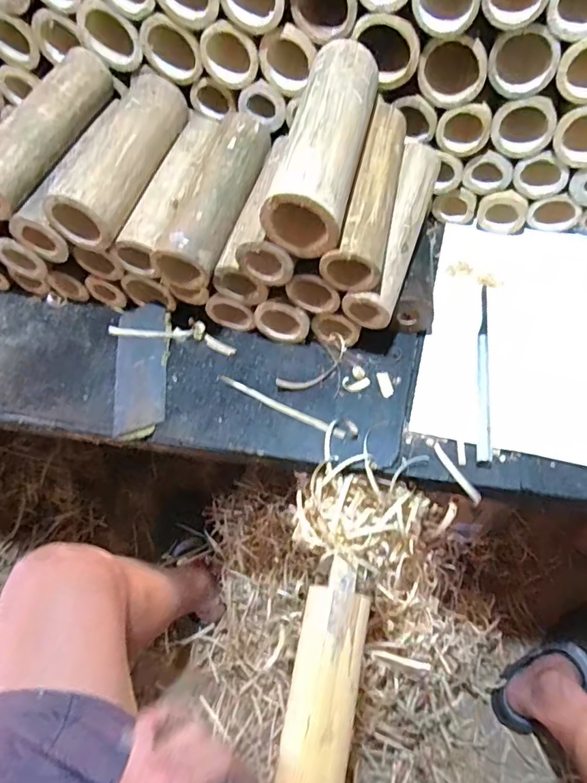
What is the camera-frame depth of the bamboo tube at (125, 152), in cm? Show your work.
Edge pixels: (167, 80), (66, 240)
Actual span across the line of sight ≈ 17.2 cm
Span in pixels = √((167 − 66)² + (240 − 80)²) = 189 px
Focal length ≈ 500 px
Depth = focal length × actual span / span in pixels = 500 × 17.2 / 189 = 45.5 cm
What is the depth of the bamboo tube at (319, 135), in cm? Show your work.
Edge pixels: (349, 39), (293, 255)
Actual span across the line of sight ≈ 17.4 cm
Span in pixels = √((349 − 293)² + (255 − 39)²) = 223 px
Depth = focal length × actual span / span in pixels = 500 × 17.4 / 223 = 39.0 cm
